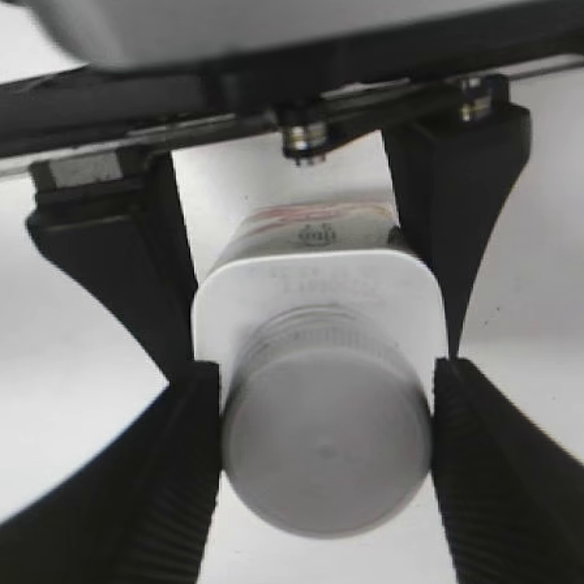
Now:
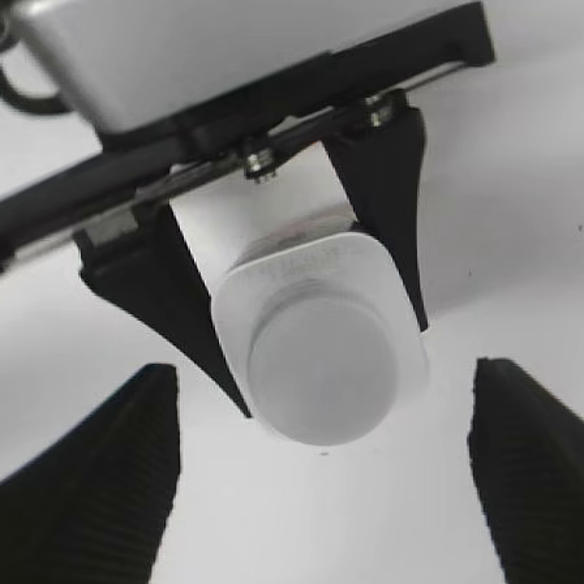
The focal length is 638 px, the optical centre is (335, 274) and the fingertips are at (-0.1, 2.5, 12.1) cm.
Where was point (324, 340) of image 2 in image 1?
[337, 405]
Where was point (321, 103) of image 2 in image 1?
[400, 74]
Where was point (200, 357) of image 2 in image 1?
[158, 352]
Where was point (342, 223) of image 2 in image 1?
[381, 225]
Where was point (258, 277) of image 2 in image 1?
[267, 280]
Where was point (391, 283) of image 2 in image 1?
[434, 338]
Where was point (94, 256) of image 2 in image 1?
[53, 199]
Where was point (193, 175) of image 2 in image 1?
[209, 125]
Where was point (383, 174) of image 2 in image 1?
[465, 190]
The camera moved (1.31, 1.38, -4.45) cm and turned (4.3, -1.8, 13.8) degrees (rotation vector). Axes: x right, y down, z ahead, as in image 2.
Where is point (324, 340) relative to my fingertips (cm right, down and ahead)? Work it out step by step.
Match in image 1: (337, 405)
Lens distortion: small
Corrected for the turn = (337, 405) rotated by (-4.3, 1.8, -13.8) degrees = (395, 449)
Parallax in y = 449 - 340 = 109 px
Pixels from centre = 449 - 274 = 175 px
Depth = (focal length * move down - pixels from centre * move ahead) / parallax = (638 * 1.38 - 175 * (-4.45)) / 109 = (880.44 - (-778.75)) / 109 = 1659.19 / 109 = 15.2 cm
Right of the camera = (x - centre x) * depth / focal length = (324 - 335) * 15.2 / 638 = -0.3 cm
Down from the camera = (y - centre y) * depth / focal length = (340 - 274) * 15.2 / 638 = 1.6 cm
Offset = (right, down, depth) - fingertips = (-0.3, 1.6, 15.2) - (-0.1, 2.5, 12.1) = (-0.2, -0.9, 3.1) cm
Between the fingers? no
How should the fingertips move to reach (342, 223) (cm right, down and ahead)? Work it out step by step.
Match in image 1: (381, 225)
Lens distortion: small
Corrected for the turn = (381, 225) rotated by (-4.3, 1.8, -13.8) degrees = (394, 261)
Parallax in x = 394 - 342 = 52 px
Pixels from centre = 394 - 335 = 59 px
Depth = (focal length * move right - pixels from centre * move ahead) / parallax = (638 * 1.31 - 59 * (-4.45)) / 52 = (835.78 - (-262.55)) / 52 = 1098.33 / 52 = 21.1 cm
Right of the camera = (x - centre x) * depth / focal length = (342 - 335) * 21.1 / 638 = 0.2 cm
Down from the camera = (y - centre y) * depth / focal length = (223 - 274) * 21.1 / 638 = -1.7 cm
Offset = (right, down, depth) - fingertips = (0.2, -1.7, 21.1) - (-0.1, 2.5, 12.1) = (0.3, -4.2, 9.0) cm
Between the fingers? no
